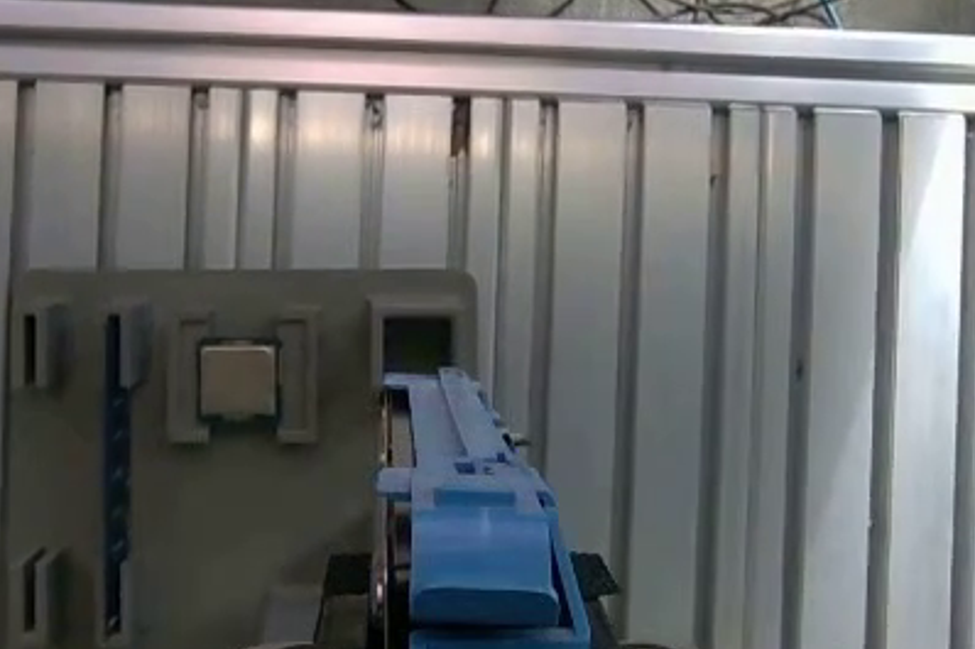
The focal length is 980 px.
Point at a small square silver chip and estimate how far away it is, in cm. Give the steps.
Location: (233, 378)
Edge pixels: (199, 380), (278, 380)
Size in the image = 278 - 199 = 79 px
Real size: about 3.4 cm
Distance from the camera = focal length * real size / size in the image = 980 * 3.4 / 79 = 42.2 cm
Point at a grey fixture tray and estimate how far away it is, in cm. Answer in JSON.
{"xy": [72, 483], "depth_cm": 43.0}
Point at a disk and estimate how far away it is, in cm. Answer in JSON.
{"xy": [464, 566], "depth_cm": 11.9}
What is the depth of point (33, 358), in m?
0.42
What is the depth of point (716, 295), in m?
0.45
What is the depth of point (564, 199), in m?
0.45
